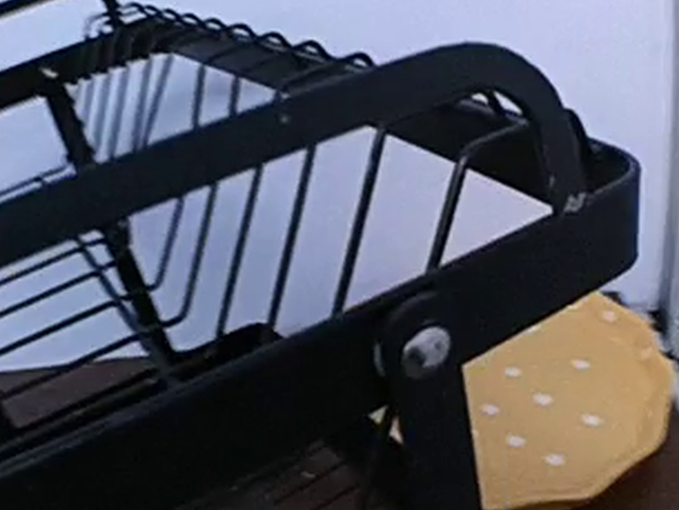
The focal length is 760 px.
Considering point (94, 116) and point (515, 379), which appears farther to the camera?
point (515, 379)

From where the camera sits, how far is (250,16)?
1.354 ft

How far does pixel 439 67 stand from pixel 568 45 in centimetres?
30.5

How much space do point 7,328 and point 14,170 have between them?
0.432 ft

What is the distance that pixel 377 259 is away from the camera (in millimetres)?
506

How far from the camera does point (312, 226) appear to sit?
48.7cm

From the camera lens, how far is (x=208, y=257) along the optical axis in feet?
1.633

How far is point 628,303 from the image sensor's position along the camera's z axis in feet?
1.667

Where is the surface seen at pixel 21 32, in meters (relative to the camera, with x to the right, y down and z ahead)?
(-0.188, -0.135, 0.412)

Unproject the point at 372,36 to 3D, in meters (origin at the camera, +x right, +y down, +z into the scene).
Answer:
(0.020, -0.124, 0.422)

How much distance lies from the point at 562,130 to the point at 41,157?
1.230 ft

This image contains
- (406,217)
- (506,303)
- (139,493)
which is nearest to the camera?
(139,493)

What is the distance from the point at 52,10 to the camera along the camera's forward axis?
1.334ft

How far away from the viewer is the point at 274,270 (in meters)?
0.505

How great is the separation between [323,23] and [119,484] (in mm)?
338

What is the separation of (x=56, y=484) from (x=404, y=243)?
390mm

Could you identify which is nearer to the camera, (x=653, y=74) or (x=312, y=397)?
(x=312, y=397)

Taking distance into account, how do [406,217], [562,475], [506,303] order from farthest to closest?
1. [406,217]
2. [562,475]
3. [506,303]

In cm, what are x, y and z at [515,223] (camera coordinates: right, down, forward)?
(11.6, -2.0, 49.0)

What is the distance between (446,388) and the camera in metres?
0.158

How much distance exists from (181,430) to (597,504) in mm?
296

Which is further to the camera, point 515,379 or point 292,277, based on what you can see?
point 292,277

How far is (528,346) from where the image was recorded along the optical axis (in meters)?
0.447
